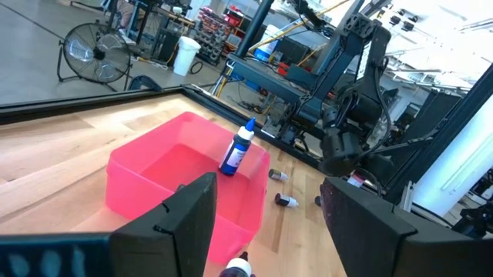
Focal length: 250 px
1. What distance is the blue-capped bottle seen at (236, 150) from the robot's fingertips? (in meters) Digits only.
0.324
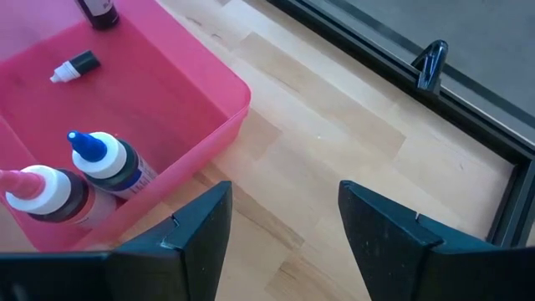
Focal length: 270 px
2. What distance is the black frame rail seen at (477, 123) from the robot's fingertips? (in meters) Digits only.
0.304
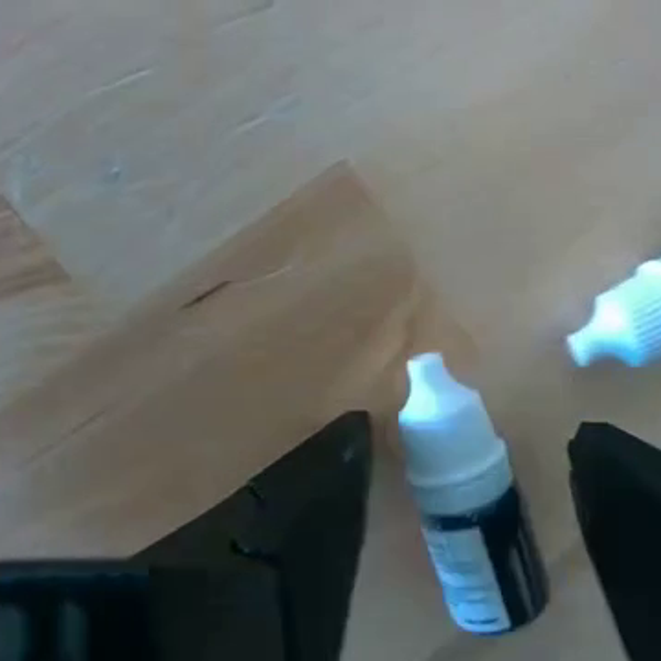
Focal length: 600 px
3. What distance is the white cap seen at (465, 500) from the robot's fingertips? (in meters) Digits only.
0.013
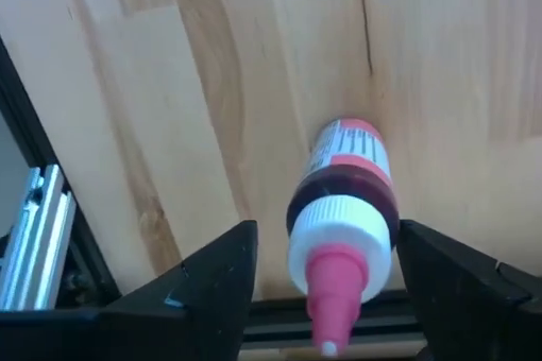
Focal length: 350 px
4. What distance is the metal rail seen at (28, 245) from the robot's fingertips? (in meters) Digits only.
0.170
